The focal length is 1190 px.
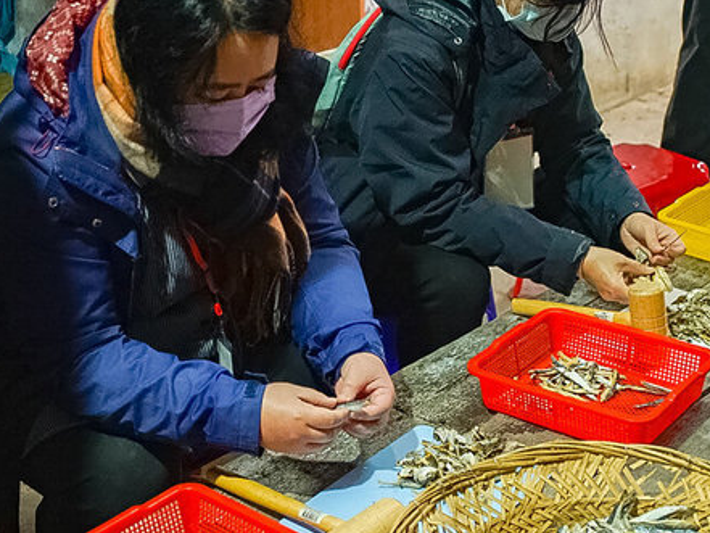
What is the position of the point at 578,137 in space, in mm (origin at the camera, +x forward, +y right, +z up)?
(3365, 636, 366)

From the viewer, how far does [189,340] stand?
245cm

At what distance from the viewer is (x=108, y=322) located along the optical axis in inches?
88.3

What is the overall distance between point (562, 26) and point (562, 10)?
8cm

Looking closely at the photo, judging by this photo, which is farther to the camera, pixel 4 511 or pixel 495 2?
pixel 495 2

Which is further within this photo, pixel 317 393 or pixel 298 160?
pixel 298 160

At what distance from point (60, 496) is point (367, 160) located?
1166 mm

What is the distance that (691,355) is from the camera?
2.35 metres

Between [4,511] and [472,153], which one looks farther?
[472,153]

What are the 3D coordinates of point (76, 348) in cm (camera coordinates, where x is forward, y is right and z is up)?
(220, -51, -15)

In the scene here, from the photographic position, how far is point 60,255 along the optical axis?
7.09 ft

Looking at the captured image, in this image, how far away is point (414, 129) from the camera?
2.93m

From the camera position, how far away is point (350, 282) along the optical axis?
8.62 ft

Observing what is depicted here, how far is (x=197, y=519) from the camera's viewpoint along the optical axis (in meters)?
1.97

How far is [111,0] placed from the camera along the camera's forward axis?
7.22 feet

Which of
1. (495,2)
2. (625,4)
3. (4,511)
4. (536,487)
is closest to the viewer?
(536,487)

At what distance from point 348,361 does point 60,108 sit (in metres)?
0.73

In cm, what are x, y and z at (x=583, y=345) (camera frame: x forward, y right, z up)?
(255, 50, -17)

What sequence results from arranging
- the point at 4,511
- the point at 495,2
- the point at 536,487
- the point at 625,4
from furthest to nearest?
the point at 625,4, the point at 495,2, the point at 4,511, the point at 536,487

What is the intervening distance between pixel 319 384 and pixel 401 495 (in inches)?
24.3

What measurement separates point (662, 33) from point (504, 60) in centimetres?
458

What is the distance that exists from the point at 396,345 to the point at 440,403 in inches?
37.9

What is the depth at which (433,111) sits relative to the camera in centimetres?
294
